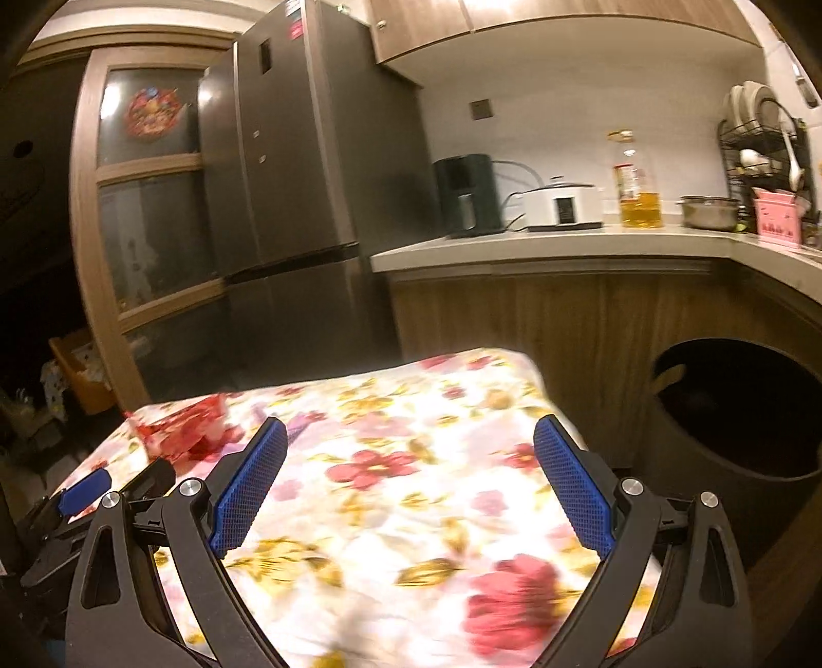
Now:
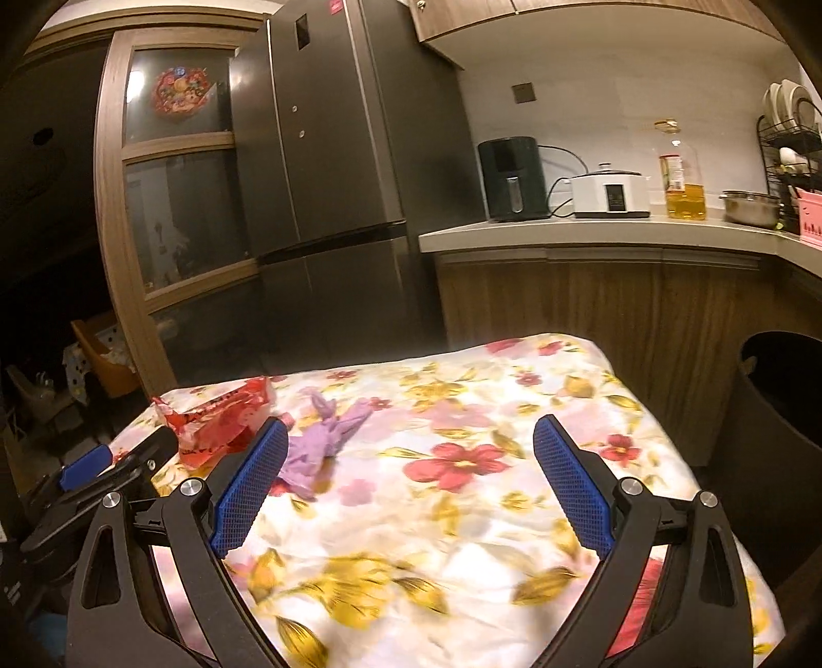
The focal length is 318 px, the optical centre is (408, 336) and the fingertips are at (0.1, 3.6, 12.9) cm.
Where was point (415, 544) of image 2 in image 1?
[324, 531]
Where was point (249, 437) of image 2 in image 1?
[207, 443]
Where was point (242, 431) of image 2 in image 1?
[199, 440]
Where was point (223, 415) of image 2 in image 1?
[184, 427]
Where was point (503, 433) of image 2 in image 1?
[420, 442]
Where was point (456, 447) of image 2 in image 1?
[373, 453]
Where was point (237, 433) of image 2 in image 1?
[195, 442]
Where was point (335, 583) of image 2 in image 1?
[261, 560]
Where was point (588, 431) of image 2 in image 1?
[498, 441]
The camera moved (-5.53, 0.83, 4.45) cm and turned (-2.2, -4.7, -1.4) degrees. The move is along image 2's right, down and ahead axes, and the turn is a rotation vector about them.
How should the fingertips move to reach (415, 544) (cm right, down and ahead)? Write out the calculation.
Same point in image 1: (324, 531)
Lens distortion: too large to triangulate
Depth by eye ≈ 17.1 cm
Right of the camera ≈ 0.4 cm
Down from the camera ≈ 13.3 cm
From the fingertips = (right, down, depth) − fingertips = (0.4, 13.3, 17.1) − (0.1, 3.6, 12.9) = (0.3, 9.7, 4.2) cm
Would the fingertips close on that exact spot? no
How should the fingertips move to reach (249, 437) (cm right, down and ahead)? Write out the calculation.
Same point in image 1: (207, 443)
Lens distortion: too large to triangulate
Depth by eye ≈ 29.9 cm
Right of the camera ≈ -17.1 cm
Down from the camera ≈ 10.8 cm
From the fingertips = (right, down, depth) − fingertips = (-17.1, 10.8, 29.9) − (0.1, 3.6, 12.9) = (-17.2, 7.2, 17.0) cm
Would the fingertips close on that exact spot? no
